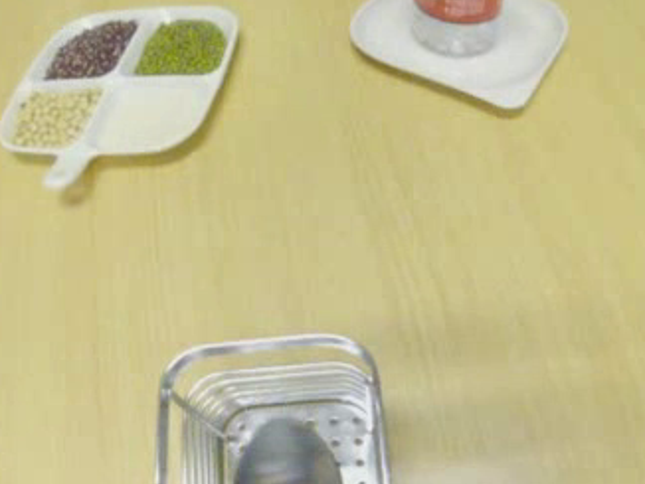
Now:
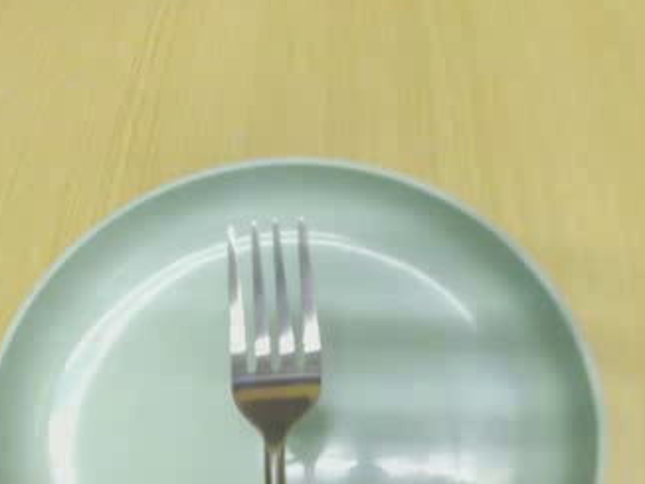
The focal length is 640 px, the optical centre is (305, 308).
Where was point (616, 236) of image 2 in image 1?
[48, 465]
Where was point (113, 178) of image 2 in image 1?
out of view
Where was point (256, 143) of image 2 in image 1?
out of view
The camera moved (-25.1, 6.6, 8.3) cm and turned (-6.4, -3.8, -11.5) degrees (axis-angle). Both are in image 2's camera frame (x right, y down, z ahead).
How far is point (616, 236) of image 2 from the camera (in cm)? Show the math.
Same point in image 1: (48, 465)
Lens distortion: too large to triangulate
Depth ≈ 23.5 cm
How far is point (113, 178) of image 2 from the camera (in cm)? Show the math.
Same point in image 1: out of view, so can't triangulate
Depth ≈ 26.3 cm
